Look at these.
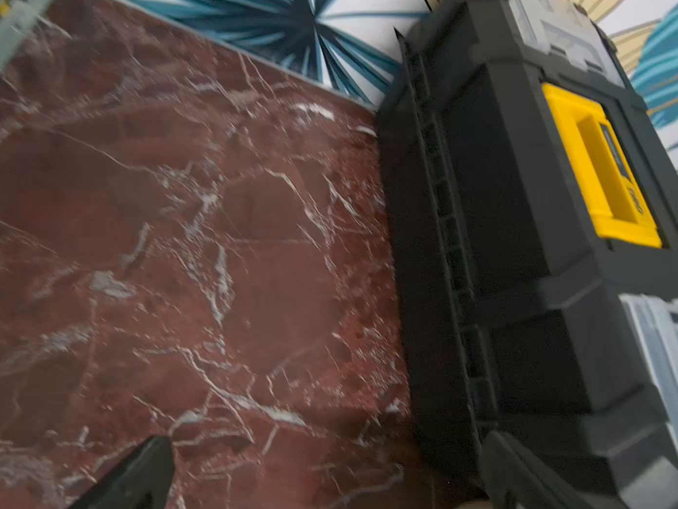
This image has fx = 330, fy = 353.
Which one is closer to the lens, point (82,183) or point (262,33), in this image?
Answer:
Point (82,183).
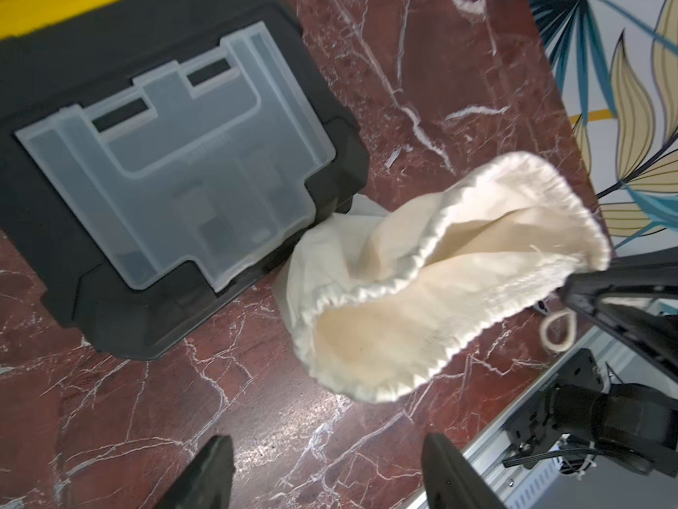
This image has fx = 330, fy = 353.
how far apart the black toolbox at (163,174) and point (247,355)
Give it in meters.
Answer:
0.226 m.
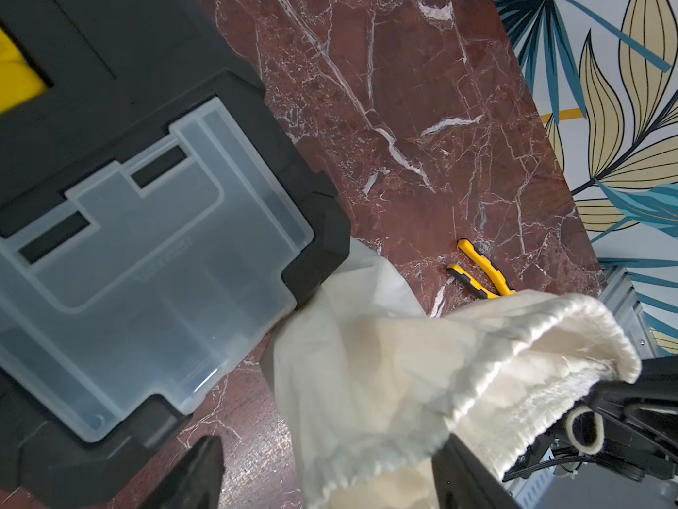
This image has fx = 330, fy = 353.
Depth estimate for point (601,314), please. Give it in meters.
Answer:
0.133 m.
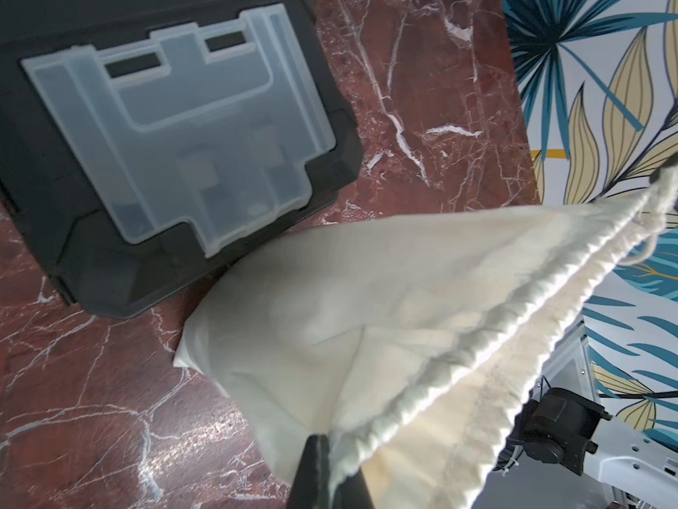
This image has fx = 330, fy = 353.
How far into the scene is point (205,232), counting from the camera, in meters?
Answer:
0.167 m.
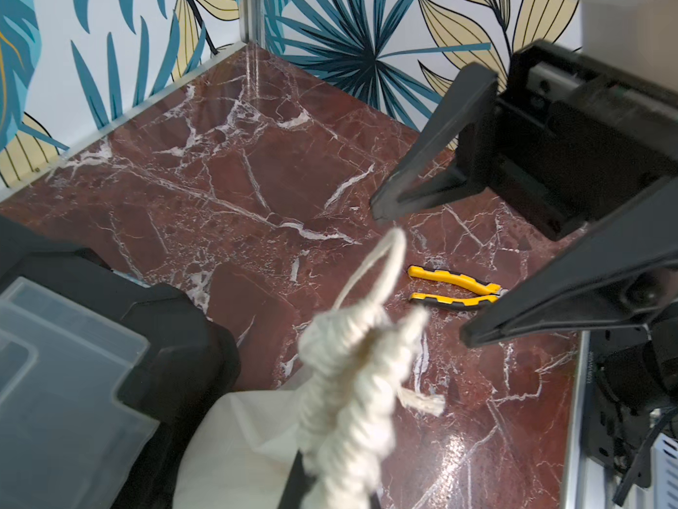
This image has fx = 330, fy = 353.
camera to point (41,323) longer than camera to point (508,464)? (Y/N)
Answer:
N.
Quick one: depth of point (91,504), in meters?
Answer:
0.136 m.
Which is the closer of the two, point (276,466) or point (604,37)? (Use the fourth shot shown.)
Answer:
Point (276,466).
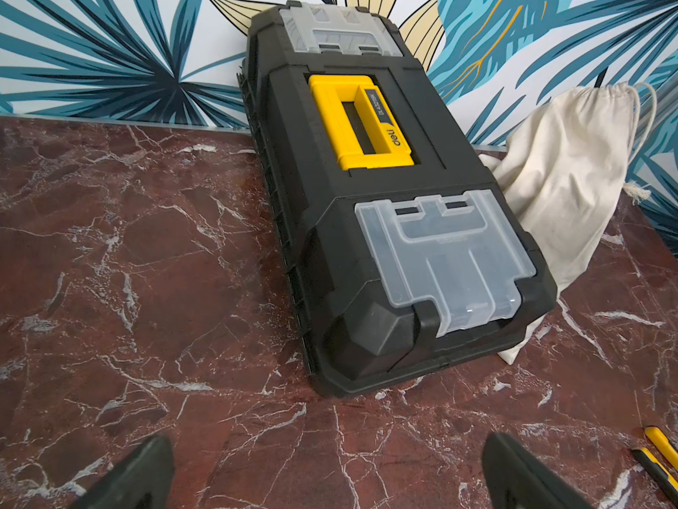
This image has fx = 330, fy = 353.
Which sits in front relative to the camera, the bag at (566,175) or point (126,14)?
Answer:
The bag at (566,175).
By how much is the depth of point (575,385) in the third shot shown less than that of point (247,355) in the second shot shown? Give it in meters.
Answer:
0.187 m.
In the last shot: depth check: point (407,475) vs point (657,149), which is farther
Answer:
Point (657,149).
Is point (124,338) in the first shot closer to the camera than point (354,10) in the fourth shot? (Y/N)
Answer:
Y.
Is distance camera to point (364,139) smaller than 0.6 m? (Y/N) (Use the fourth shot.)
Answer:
Y.
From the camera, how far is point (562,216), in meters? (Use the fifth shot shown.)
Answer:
0.161 m.
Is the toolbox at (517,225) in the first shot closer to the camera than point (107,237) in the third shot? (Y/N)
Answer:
N.
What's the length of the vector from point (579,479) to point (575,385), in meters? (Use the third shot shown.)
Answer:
0.536 m.
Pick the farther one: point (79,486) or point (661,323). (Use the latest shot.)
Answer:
Point (661,323).
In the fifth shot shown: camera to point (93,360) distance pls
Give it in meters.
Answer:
0.159 m.
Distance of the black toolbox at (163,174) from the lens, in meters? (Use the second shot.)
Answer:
0.157 m.
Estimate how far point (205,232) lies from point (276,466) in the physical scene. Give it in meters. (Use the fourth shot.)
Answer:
0.107 m.
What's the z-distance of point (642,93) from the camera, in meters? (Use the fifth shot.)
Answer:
0.122 m.
